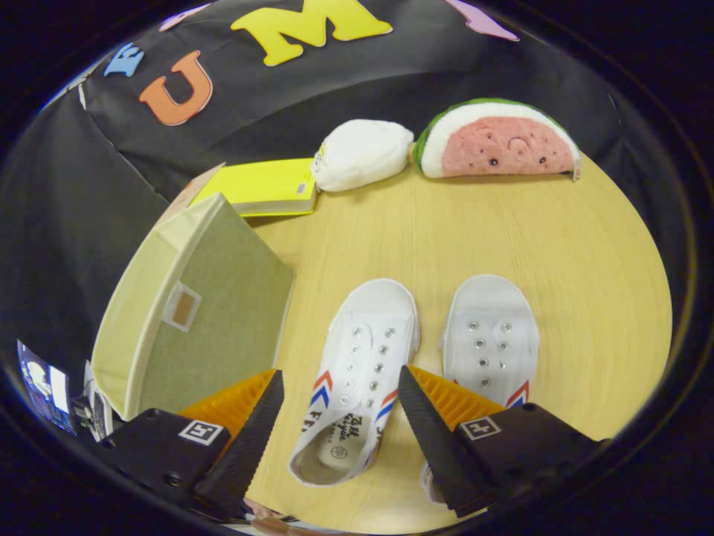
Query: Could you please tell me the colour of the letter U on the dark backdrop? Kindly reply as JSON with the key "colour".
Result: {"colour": "orange"}
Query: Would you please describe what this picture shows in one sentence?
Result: A fisheye view shows two black and orange gripper fingers over a light wooden table with a pair of white canvas shoes, a fabric storage box, a bright yellow book-like object, a white bundle and a plush watermelon slice, in front of a dark backdrop with colourful letters.
Query: how far between the point at (532, 190) and the box @ (199, 305)
Tell me briefly.
Result: Close to 0.475 metres.
Query: Find the depth of the wooden worktop @ (526, 238). Answer in a sentence.
Result: Its depth is about 0.246 metres.
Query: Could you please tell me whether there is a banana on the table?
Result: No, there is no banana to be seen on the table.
